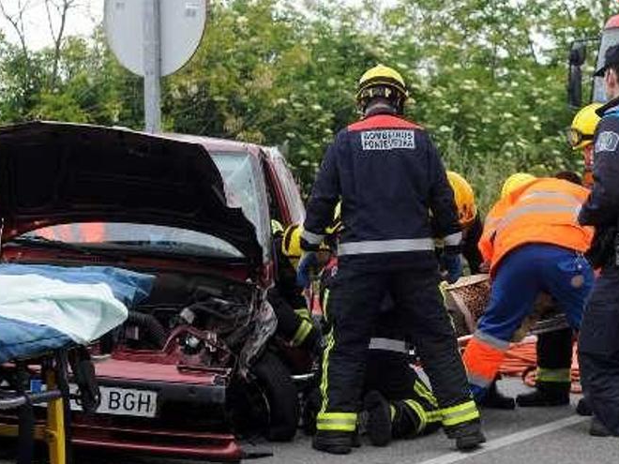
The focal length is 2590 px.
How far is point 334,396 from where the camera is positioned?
12720 mm

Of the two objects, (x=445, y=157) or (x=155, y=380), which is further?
(x=445, y=157)

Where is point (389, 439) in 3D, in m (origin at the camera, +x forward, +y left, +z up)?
(13.04, -0.40, -1.04)

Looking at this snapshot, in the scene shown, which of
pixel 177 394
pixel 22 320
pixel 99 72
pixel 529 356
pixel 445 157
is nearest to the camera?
pixel 22 320

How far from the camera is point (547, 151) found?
1309 inches

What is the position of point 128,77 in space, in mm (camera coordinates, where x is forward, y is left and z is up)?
(24270, 1692, 1450)

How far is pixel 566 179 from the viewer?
47.8 feet

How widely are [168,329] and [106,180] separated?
0.88 meters

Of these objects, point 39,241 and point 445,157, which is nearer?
point 39,241

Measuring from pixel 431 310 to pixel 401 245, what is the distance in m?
0.38

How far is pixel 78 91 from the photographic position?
23.4 meters

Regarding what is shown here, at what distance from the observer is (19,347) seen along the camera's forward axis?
810cm

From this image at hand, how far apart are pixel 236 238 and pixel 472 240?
4448mm

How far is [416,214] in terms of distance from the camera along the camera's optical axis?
1282 centimetres

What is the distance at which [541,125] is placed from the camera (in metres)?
34.0

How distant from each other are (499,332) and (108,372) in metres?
2.83

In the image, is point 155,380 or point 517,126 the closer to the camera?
point 155,380

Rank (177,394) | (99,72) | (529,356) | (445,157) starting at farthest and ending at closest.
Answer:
(445,157) > (99,72) > (529,356) > (177,394)

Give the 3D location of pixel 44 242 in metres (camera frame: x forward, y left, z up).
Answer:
(12.81, 1.31, -0.05)

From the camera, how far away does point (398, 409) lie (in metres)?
13.2

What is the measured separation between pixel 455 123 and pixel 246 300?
18.9 meters

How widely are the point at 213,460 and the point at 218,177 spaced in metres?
1.36

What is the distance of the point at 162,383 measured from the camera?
11667 mm
